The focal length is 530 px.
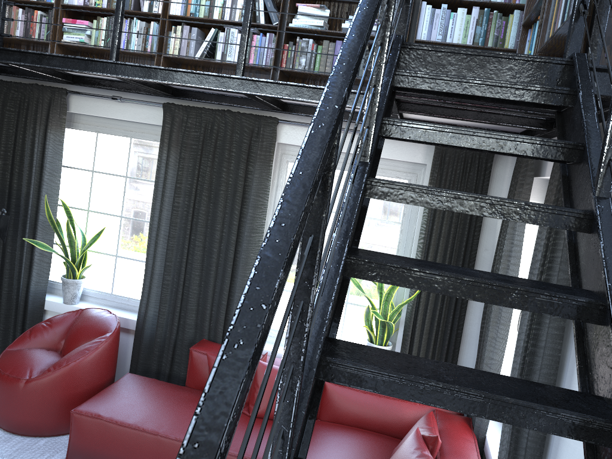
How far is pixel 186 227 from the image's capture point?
4158 millimetres

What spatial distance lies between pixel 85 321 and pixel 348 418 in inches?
82.1

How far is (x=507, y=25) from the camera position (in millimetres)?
3431

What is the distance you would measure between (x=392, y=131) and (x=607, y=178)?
56 centimetres

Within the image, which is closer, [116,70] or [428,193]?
[428,193]

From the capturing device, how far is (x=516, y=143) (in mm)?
1452

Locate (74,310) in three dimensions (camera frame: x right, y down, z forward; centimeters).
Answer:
(-194, 86, 444)

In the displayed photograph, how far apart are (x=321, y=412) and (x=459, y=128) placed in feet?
9.10

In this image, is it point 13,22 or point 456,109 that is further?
point 13,22

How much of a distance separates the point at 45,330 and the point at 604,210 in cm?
400

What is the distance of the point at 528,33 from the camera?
2887 millimetres

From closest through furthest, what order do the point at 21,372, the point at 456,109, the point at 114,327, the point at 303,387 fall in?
1. the point at 303,387
2. the point at 456,109
3. the point at 21,372
4. the point at 114,327

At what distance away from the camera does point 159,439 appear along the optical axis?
318 centimetres

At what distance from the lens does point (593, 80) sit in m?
1.70

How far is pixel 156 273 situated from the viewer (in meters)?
4.19

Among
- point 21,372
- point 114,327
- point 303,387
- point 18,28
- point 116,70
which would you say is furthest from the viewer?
point 18,28

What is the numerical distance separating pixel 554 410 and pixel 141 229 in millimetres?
4001

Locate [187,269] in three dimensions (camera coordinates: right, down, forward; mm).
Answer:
(-931, 485, 4175)

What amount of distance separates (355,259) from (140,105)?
3.55 meters

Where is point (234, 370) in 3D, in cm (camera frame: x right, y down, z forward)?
(-7, 15, 50)

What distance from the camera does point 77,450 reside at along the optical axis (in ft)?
10.8

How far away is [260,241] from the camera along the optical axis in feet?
13.3

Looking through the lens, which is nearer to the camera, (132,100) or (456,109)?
(456,109)
